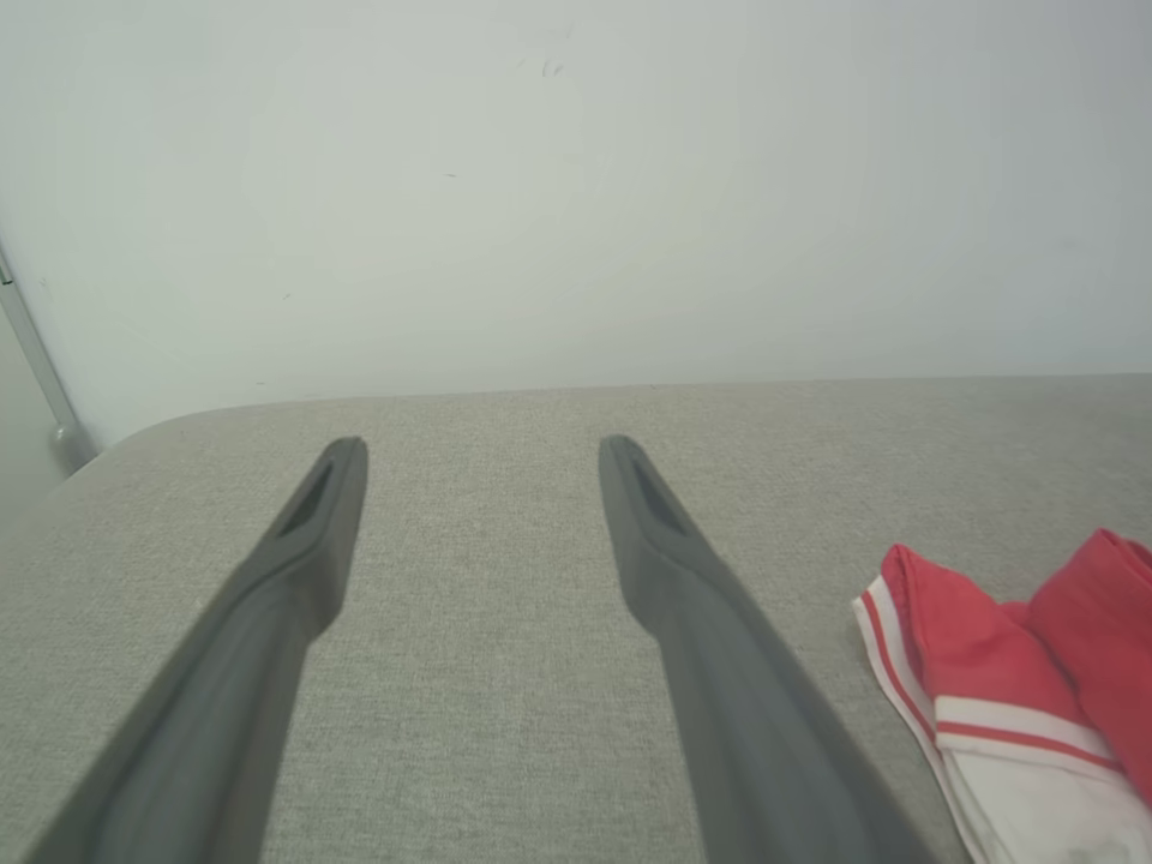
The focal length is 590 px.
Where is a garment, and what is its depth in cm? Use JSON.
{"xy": [1048, 805], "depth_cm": 17.7}
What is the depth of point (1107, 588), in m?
0.180
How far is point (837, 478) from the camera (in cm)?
34.5
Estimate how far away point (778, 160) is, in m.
0.583
